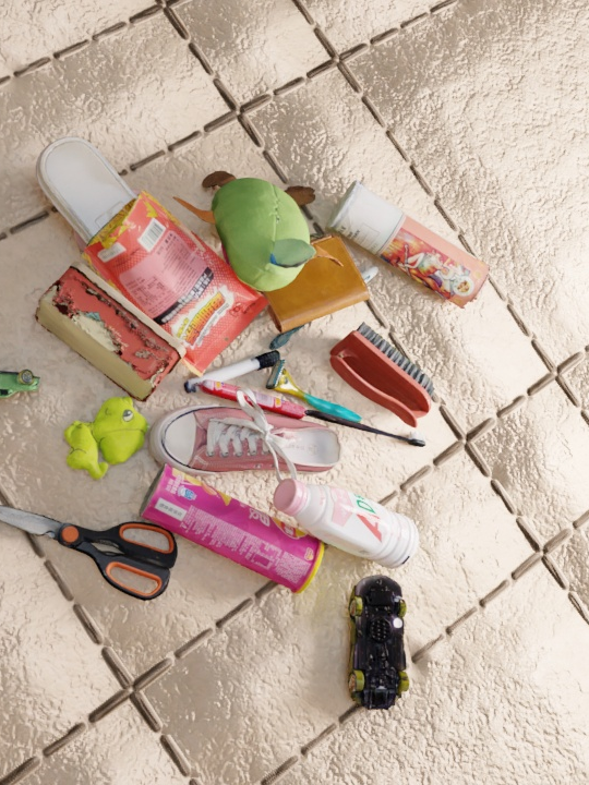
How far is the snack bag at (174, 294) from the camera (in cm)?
118.0
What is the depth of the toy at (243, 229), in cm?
122.3
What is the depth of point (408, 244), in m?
1.284
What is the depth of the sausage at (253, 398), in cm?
123.0
